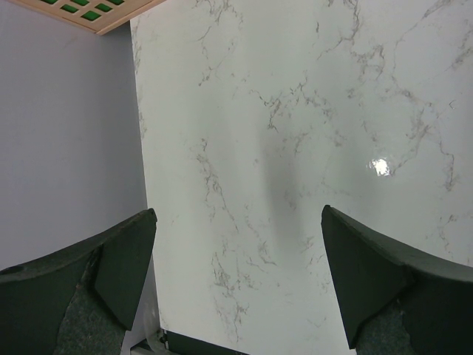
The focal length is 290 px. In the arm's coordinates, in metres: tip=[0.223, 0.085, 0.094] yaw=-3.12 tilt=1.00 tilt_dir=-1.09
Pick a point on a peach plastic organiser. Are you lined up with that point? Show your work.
Peach plastic organiser: at (99, 16)
Going straight down, the gripper lands at: (302, 200)
Error right in the picture ≈ -0.224 m
Error up in the picture ≈ 0.192 m
Picture right, in the arm's axes = (cos(yaw), sin(yaw)) = (cos(-3.12), sin(-3.12)) = (-1.000, -0.022)
Picture up, in the arm's axes = (-sin(yaw), cos(yaw)) = (0.022, -1.000)
Move = error right × picture right + error up × picture up = -0.224 × (-1.000, -0.022) + 0.192 × (0.022, -1.000) = (0.228, -0.187) m
Target = tip + move = (0.223, 0.085) + (0.228, -0.187) = (0.451, -0.102) m
Distance to move = √(0.228² + (-0.187)²) = 0.295 m
Lined up (within 0.02 m)? 0.295 ≥ 0.02, so no
